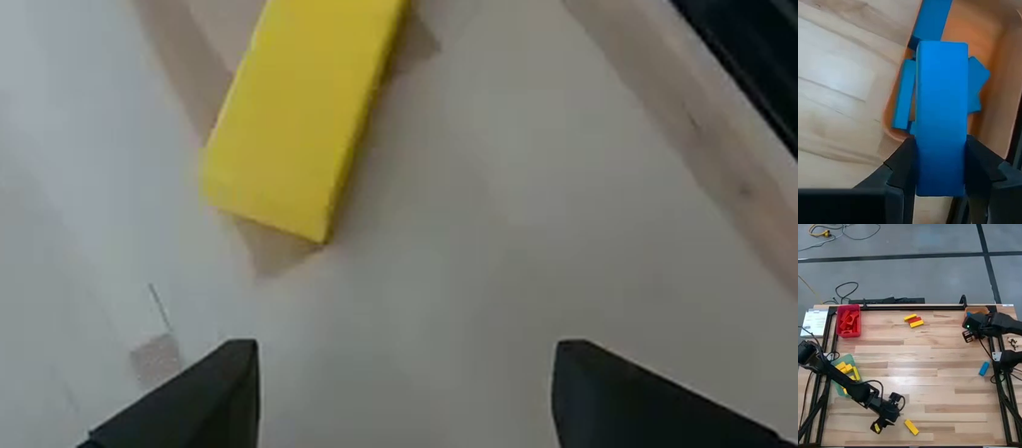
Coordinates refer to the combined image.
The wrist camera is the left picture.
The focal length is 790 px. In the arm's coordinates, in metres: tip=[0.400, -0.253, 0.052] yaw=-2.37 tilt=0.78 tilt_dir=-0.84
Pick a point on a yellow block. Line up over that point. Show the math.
Yellow block: pixel (315, 52)
Where the gripper would land: (388, 432)
Offset right in the image ≈ -0.014 m
Offset up in the image ≈ 0.068 m
Image right, in the arm's axes = (cos(yaw), sin(yaw)) = (cos(-2.37), sin(-2.37)) = (-0.717, -0.697)
Image up, in the arm's axes = (-sin(yaw), cos(yaw)) = (0.697, -0.717)
Move = offset right · image right + offset up · image up = -0.014 · (-0.717, -0.697) + 0.068 · (0.697, -0.717) = (0.057, -0.039) m
Goal = tip + move = (0.400, -0.253) + (0.057, -0.039) = (0.457, -0.292) m
Length of the move = √(0.057² + (-0.039)²) = 0.069 m
Lined up before moving (within 0.02 m)? 0.069 ≥ 0.02, so no
